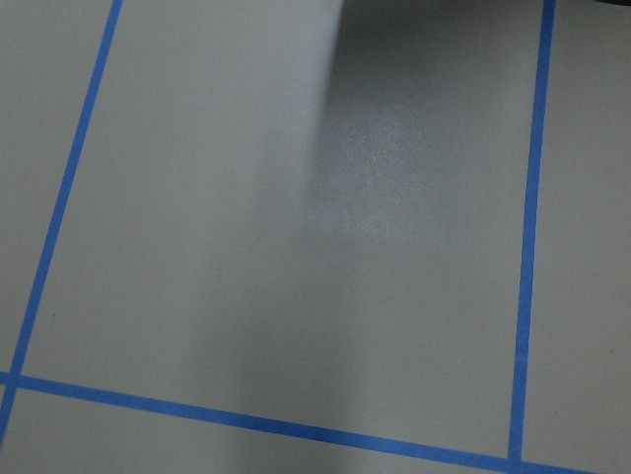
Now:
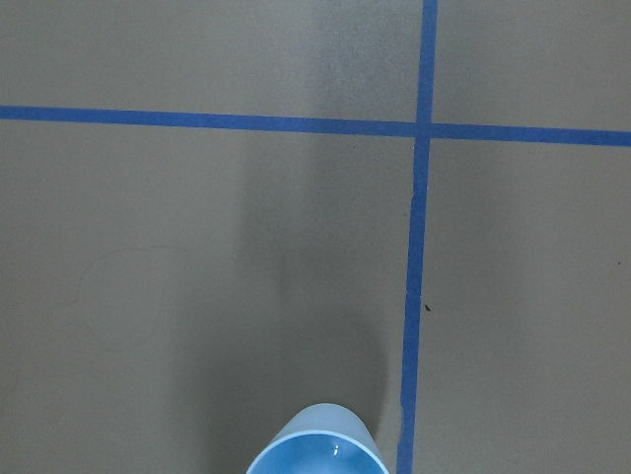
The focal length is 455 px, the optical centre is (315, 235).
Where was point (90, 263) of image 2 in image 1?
out of view
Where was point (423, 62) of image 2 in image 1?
[514, 401]
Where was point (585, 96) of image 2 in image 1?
out of view
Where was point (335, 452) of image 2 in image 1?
out of view
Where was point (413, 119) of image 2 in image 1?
[504, 455]
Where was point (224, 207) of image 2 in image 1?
out of view
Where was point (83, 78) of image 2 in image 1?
[205, 377]
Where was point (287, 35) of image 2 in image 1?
[393, 359]
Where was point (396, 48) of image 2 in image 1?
[491, 385]
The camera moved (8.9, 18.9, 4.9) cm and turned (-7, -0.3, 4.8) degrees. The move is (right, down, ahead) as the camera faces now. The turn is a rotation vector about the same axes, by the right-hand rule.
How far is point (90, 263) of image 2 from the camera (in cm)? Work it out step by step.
In image 1: out of view, so can't triangulate
Depth by eye ≈ 31.7 cm
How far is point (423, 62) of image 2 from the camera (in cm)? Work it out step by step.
In image 1: (514, 401)
Lens distortion: small
With the camera's turn undone = (514, 401) rotated by (7, 0.3, -4.8) degrees = (521, 324)
Shift in y = 324 - 62 = 262 px
Pixels from centre = 324 - 235 = 89 px
Depth = (focal length · move down - pixels from centre · move ahead) / shift = (455 · 18.9 - 89 · 4.9) / 262 = (8599.5 - 436.1) / 262 = 8163.4 / 262 = 31.2 cm
